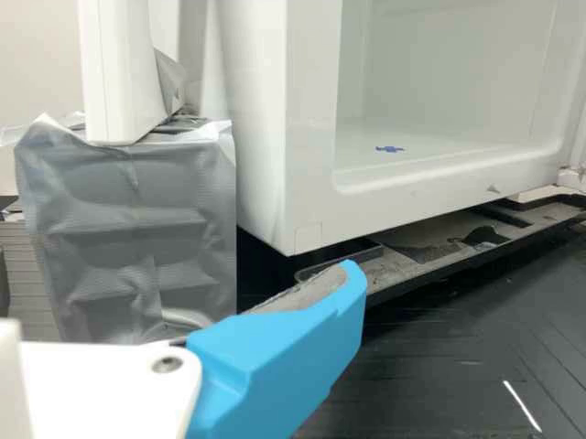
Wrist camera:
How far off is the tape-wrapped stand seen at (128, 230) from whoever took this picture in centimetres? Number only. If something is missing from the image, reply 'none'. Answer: 19.6
